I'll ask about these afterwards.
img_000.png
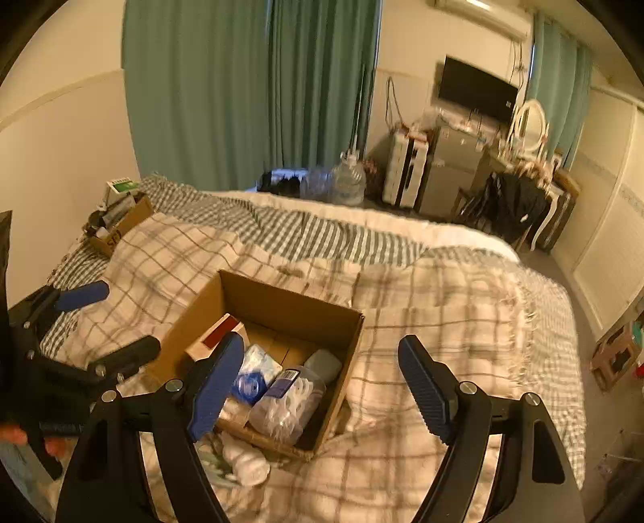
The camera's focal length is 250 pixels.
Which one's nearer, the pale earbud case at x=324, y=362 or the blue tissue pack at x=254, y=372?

blue tissue pack

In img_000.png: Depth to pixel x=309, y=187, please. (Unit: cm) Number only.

199.6

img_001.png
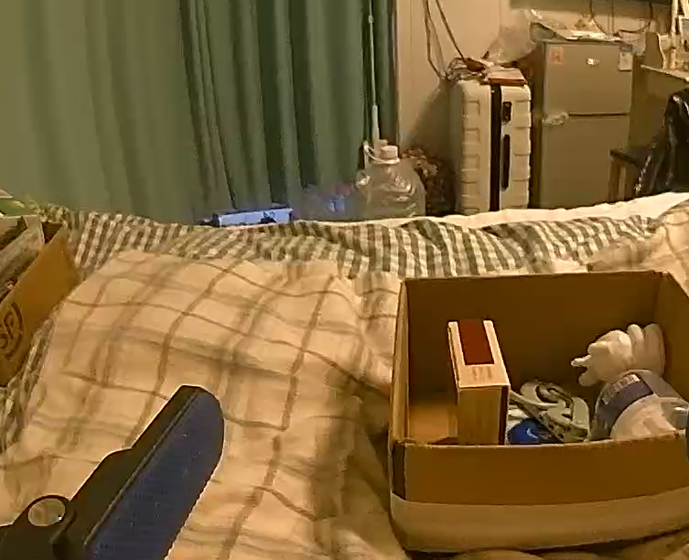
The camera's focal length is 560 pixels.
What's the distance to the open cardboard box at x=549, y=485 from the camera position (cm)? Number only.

26.8

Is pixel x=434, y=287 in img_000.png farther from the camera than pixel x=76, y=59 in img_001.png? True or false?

false

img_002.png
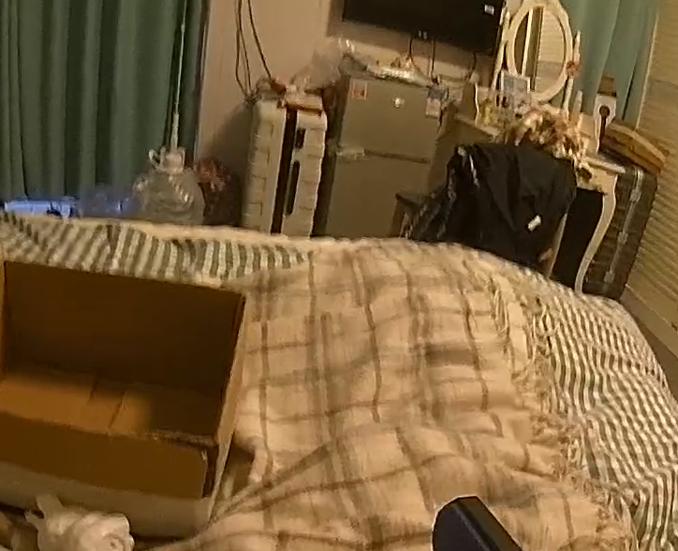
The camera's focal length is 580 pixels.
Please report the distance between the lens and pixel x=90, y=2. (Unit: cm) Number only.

212.7

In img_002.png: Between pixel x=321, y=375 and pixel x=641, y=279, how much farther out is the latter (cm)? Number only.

218.7

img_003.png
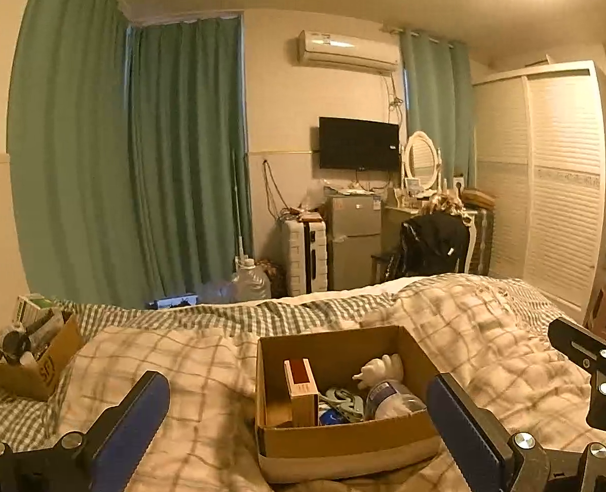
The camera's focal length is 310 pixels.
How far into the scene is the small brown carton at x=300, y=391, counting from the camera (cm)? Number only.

30.5

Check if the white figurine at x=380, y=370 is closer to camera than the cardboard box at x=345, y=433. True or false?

false

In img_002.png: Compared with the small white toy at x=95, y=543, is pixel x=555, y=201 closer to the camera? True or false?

false

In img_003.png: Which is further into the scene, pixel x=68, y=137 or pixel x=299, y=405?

pixel x=68, y=137

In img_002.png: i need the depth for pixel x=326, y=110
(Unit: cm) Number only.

225.2

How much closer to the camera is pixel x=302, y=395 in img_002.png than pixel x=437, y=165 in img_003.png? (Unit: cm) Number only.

217.8

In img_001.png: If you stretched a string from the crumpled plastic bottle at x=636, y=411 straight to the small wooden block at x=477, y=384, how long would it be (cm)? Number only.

10.3

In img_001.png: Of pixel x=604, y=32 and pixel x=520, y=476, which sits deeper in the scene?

pixel x=604, y=32

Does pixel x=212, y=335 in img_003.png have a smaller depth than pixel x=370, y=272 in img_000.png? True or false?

false

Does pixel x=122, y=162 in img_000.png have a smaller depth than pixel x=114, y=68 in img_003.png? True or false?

true

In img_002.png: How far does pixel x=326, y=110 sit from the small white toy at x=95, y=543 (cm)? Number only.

213.4

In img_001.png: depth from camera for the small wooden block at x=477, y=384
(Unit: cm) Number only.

30.9

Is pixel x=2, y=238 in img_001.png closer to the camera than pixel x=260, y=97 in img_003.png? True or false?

true

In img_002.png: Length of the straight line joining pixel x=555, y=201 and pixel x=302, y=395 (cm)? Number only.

131.2

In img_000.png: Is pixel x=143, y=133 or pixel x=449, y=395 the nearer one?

pixel x=449, y=395

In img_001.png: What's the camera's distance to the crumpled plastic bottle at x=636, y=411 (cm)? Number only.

30.3

